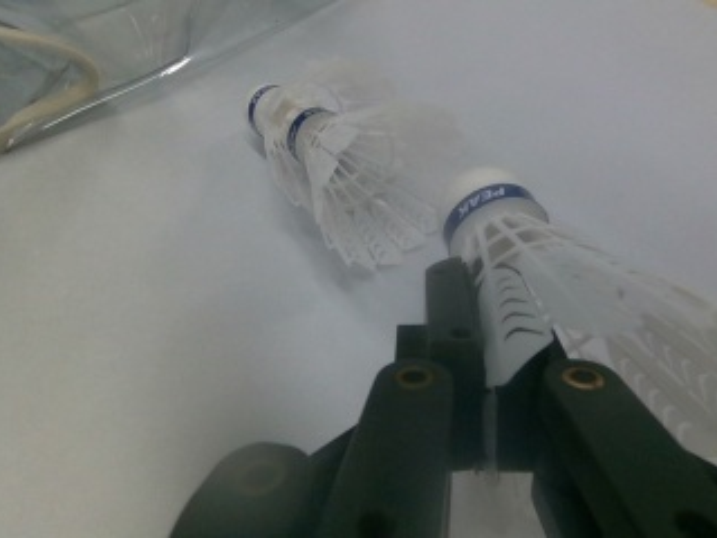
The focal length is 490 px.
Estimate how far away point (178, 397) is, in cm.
16.6
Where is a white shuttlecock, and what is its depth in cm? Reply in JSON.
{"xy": [697, 357], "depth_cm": 10.7}
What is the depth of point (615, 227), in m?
0.191
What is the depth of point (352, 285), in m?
0.186
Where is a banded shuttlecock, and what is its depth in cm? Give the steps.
Location: (348, 184)
Endpoints: (310, 83), (431, 233)
Span in pixels = √((431 - 310)² + (233 - 83)²) = 193 px
Actual span ≈ 8.5 cm
Depth = focal length · actual span / span in pixels = 490 · 8.5 / 193 = 21.6 cm
